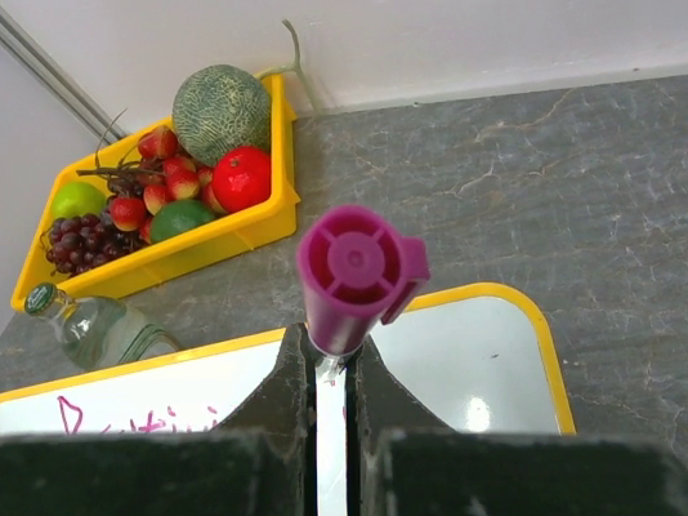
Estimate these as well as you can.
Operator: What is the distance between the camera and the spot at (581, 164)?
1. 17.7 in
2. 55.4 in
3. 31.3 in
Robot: 1.
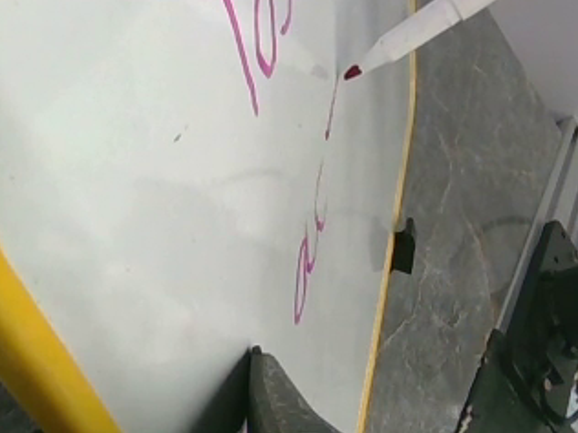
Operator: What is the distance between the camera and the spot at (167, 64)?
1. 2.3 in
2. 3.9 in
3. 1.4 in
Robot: 2.
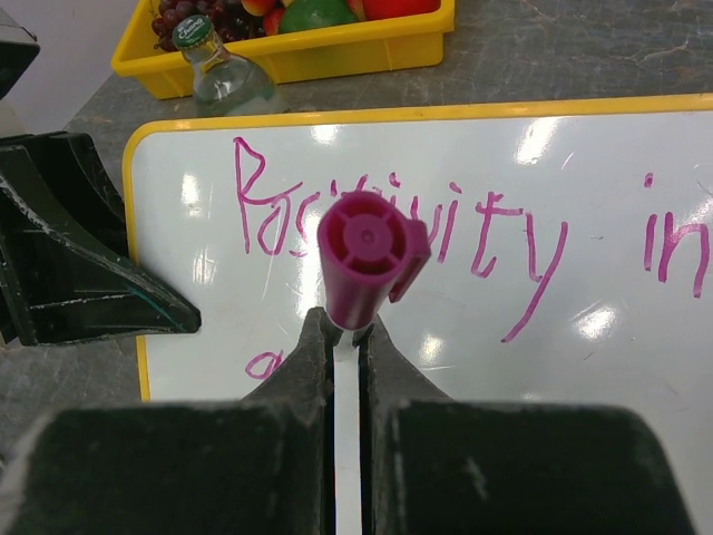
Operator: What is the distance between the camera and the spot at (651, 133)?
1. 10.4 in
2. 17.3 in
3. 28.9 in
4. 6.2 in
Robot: 4.
